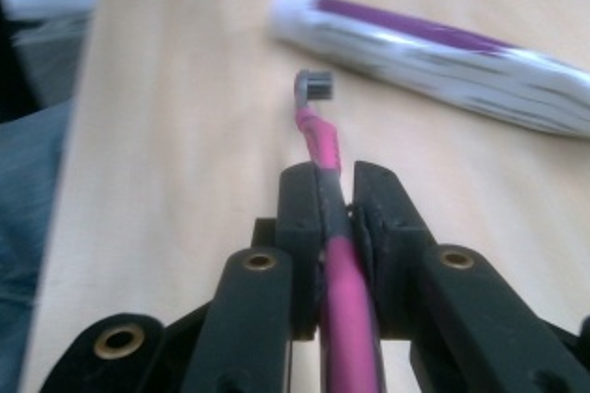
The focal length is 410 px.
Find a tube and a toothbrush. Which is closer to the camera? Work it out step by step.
Tube: pixel (489, 77), depth ≈ 19.4 cm
Toothbrush: pixel (349, 324), depth ≈ 6.6 cm
Compare the depths: 6.6 < 19.4
Closer: toothbrush
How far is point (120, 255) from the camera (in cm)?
17.2
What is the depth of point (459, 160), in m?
0.19
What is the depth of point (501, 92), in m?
0.20
